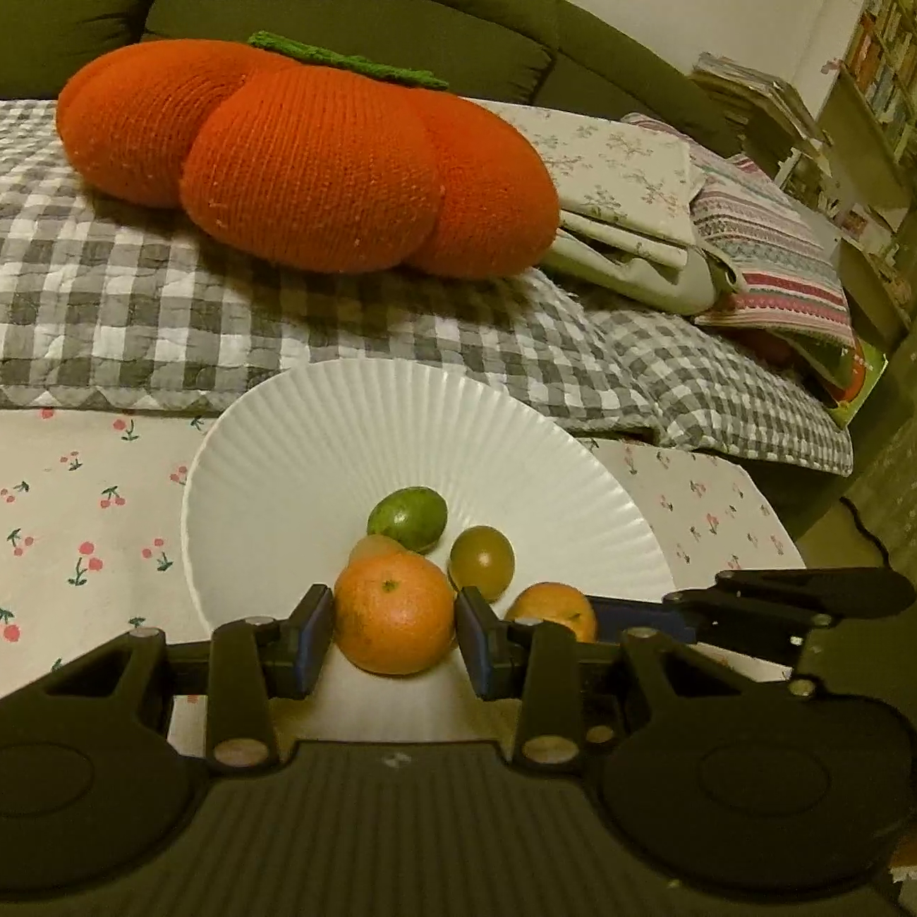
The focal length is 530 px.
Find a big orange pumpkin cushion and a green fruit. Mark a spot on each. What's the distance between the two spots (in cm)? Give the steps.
Big orange pumpkin cushion: at (298, 164), depth ≈ 19.7 cm
Green fruit: at (411, 517), depth ≈ 21.1 cm
Gap across the image ≈ 15.9 cm
Depth gap = 21.1 - 19.7 = 1.4 cm
Total distance = √(gap across the image² + depth gap²) = √(15.9² + 1.4²) = 16.0 cm
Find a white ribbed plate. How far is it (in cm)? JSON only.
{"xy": [290, 472], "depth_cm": 20.6}
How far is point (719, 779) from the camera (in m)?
0.05
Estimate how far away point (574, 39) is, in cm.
59.8
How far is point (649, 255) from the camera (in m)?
0.44
